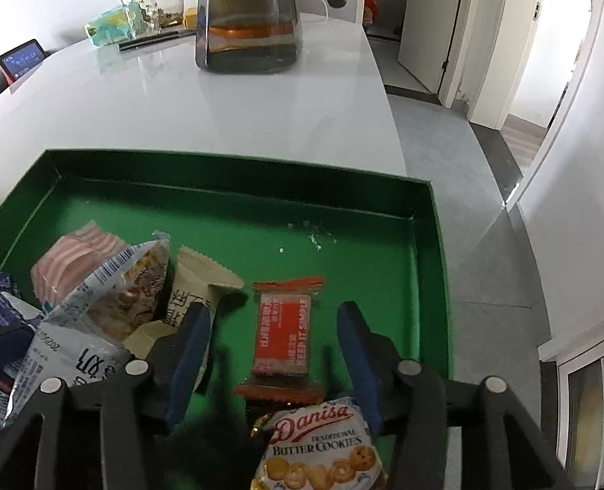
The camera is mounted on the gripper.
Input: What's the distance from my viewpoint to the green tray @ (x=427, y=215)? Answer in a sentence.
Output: The distance between the camera and the green tray @ (x=427, y=215) comes out to 6.5 inches.
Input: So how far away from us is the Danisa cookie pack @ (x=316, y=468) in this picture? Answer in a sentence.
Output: Seen from the camera, the Danisa cookie pack @ (x=316, y=468) lies at a depth of 3.3 inches.
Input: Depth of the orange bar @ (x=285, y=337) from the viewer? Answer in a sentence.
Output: The orange bar @ (x=285, y=337) sits 5.1 inches from the camera.
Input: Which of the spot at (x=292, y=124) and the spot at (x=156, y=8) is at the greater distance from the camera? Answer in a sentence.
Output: Of the spot at (x=292, y=124) and the spot at (x=156, y=8), the one with the larger depth is the spot at (x=156, y=8).
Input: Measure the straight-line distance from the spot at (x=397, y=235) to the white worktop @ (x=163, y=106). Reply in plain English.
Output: Straight-line distance, the spot at (x=397, y=235) to the white worktop @ (x=163, y=106): 10.4 inches.
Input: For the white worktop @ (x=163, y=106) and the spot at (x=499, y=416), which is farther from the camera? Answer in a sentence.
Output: From the camera's viewpoint, the farther of the white worktop @ (x=163, y=106) and the spot at (x=499, y=416) is the white worktop @ (x=163, y=106).
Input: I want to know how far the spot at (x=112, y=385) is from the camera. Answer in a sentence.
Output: In camera coordinates, the spot at (x=112, y=385) has a depth of 2.5 inches.
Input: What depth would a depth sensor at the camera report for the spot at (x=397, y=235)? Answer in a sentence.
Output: Relative to the camera, the spot at (x=397, y=235) sits at a depth of 7.2 inches.
